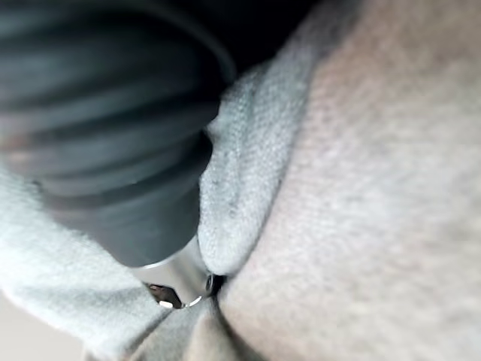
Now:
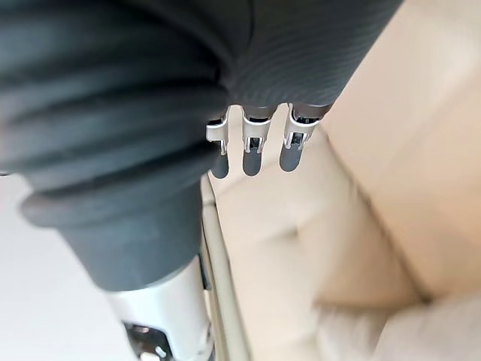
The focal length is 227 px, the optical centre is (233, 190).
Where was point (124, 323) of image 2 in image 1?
on the gripper
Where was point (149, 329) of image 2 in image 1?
on the gripper
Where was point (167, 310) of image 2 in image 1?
on the gripper
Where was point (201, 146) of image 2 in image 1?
on the gripper
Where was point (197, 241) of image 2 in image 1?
on the gripper
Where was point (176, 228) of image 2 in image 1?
on the gripper
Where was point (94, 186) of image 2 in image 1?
on the gripper
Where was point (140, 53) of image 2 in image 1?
on the gripper
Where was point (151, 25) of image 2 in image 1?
on the gripper
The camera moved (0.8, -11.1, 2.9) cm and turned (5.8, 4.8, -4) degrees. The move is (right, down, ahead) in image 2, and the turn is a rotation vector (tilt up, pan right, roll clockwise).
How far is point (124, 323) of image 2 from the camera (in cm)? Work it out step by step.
Match in image 1: it moves with the camera, so can't triangulate
Depth by eye ~ 6.5 cm
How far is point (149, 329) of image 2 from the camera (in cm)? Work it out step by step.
Match in image 1: it moves with the camera, so can't triangulate
Depth by eye ~ 6.5 cm
